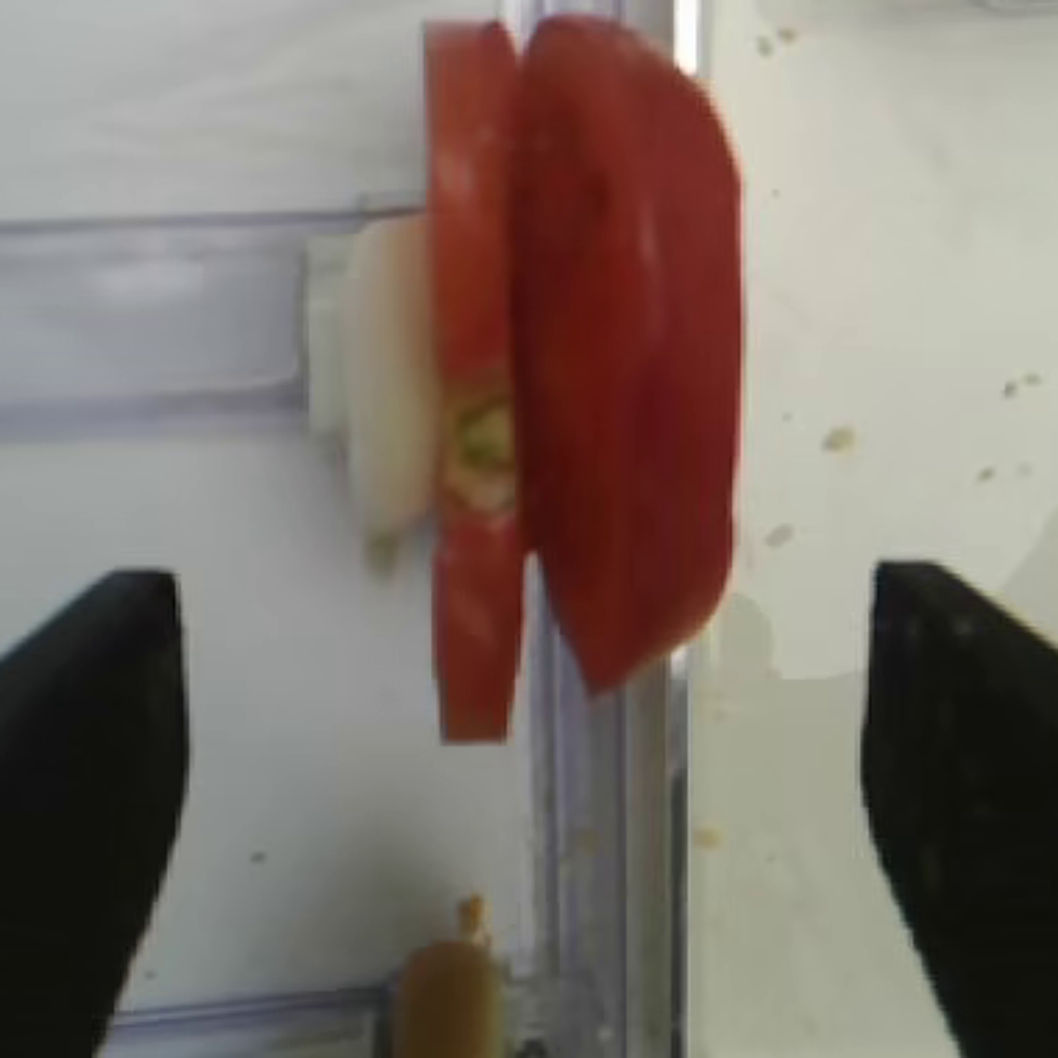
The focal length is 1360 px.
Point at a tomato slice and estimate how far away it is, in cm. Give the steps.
Position in the image: (622, 210)
Edges: (621, 30), (634, 670)
Apparent size = √((634 - 621)² + (670 - 30)²) = 640 px
Actual size ≈ 7.8 cm
Distance = focal length · actual size / apparent size = 1360 · 7.8 / 640 = 16.6 cm
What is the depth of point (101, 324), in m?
0.22
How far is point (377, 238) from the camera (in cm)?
16.9
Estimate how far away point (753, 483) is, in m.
0.23
